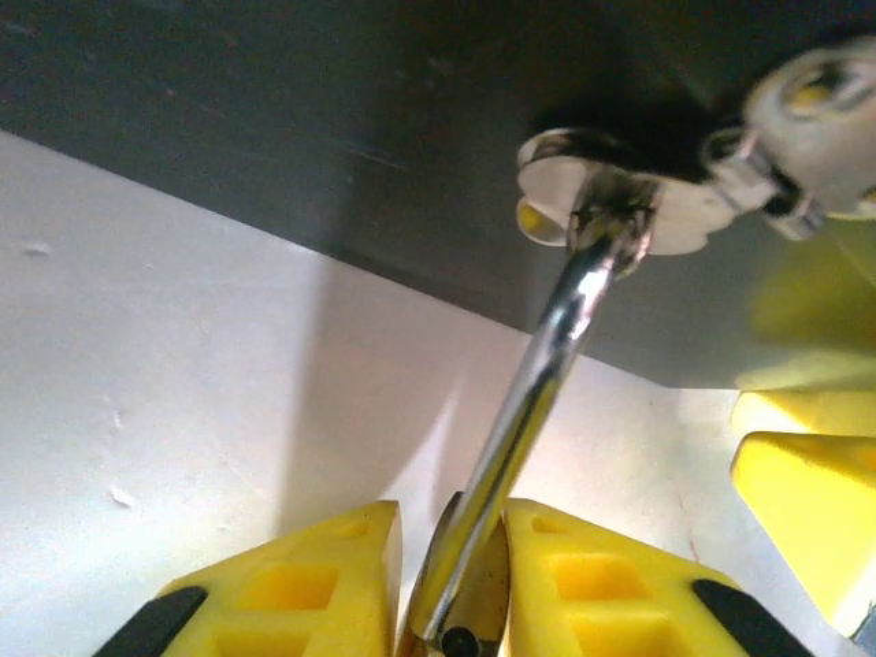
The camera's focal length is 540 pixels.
on the wrist cam picture how far up or down is the padlock at (534, 218) from where the fingers aim
[m] Round it. Answer in JSON. Use signs: + is up. Answer: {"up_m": 0.06}
Fingertips to the key at (541, 385), what's the distance in m? Round it. Answer in JSON. Answer: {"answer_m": 0.05}
